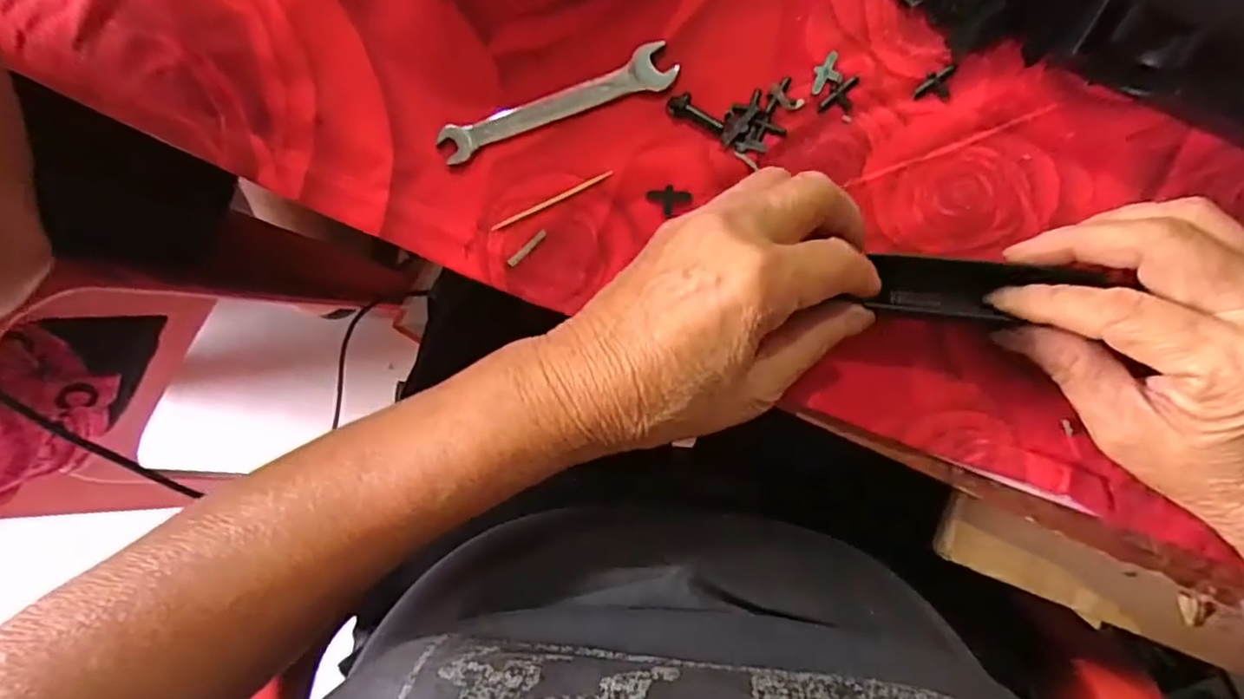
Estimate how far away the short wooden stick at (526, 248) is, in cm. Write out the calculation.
Opposite edges: (508, 266), (546, 230)
Real size across the view ~ 2.5 cm
Size in pixels = sqrt((546 - 508)**2 + (266 - 230)**2) = 52 px
Focal length ~ 660 px
Depth = focal length * real size / size in pixels = 660 * 2.5 / 52 = 31.7 cm
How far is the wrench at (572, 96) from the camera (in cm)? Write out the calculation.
Opposite edges: (452, 145), (678, 64)
Real size across the view ~ 11.3 cm
Size in pixels = sqrt((678 - 452)**2 + (145 - 64)**2) = 240 px
Depth = focal length * real size / size in pixels = 660 * 11.3 / 240 = 31.1 cm
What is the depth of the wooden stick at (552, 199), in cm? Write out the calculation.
Opposite edges: (490, 230), (612, 172)
Real size across the view ~ 6.3 cm
Size in pixels = sqrt((612 - 490)**2 + (230 - 172)**2) = 135 px
Depth = focal length * real size / size in pixels = 660 * 6.3 / 135 = 30.8 cm
